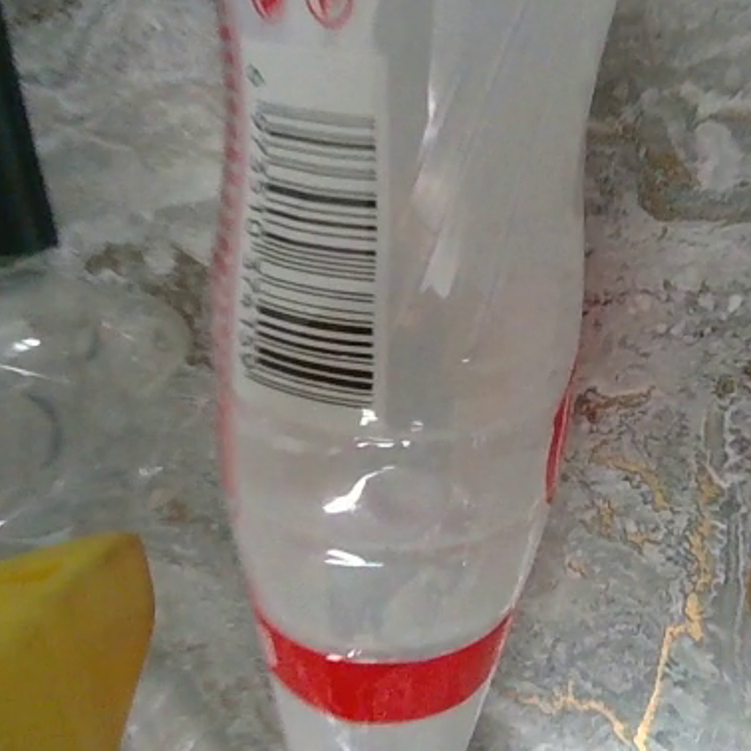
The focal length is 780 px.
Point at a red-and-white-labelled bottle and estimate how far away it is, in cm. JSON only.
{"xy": [402, 295], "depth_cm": 9.2}
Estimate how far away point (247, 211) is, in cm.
9.4
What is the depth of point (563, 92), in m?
0.09
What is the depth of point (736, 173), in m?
0.12
